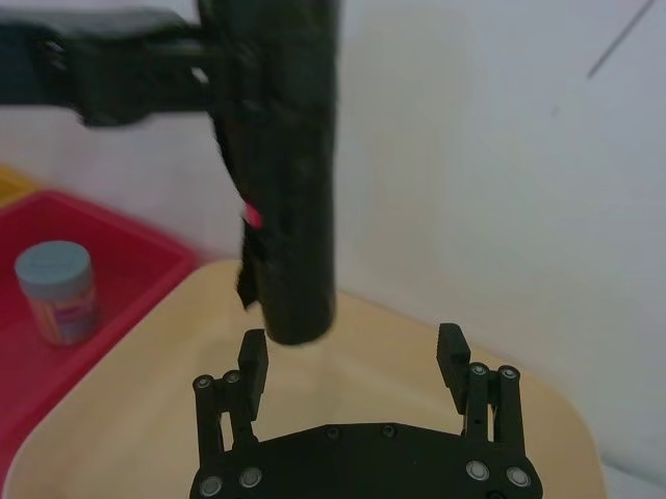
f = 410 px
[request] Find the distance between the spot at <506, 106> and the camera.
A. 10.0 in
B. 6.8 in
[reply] A
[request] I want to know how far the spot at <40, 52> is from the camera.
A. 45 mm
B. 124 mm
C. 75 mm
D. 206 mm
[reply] B
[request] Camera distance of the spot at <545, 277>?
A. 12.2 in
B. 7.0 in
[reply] A
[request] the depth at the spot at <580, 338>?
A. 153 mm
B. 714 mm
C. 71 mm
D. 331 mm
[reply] D
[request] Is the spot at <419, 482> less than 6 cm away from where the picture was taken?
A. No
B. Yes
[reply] A
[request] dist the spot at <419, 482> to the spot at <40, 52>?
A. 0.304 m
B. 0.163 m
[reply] B
